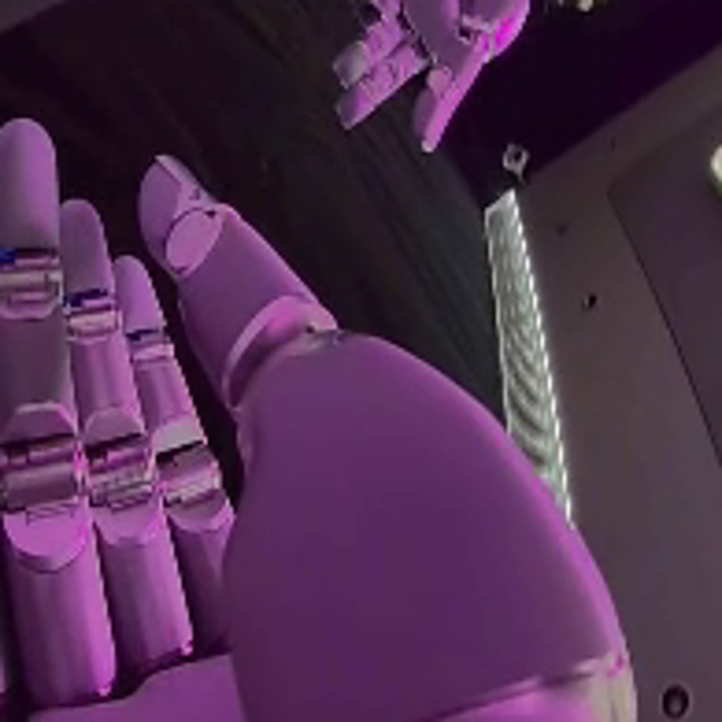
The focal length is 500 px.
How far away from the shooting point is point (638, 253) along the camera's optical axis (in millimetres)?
2205

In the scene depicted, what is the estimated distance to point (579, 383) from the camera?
6.769ft

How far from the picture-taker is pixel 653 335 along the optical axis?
192.8 cm

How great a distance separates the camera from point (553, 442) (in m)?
1.967

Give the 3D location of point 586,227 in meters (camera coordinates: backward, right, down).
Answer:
(-2.539, 1.225, -0.564)

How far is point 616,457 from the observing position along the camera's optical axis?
5.816 ft

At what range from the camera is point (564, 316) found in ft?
7.594

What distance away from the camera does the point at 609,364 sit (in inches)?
79.17

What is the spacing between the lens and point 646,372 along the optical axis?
1.872 metres

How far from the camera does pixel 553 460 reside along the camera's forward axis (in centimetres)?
191.4

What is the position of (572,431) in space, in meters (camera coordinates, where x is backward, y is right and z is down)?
(-1.961, 0.866, 0.227)
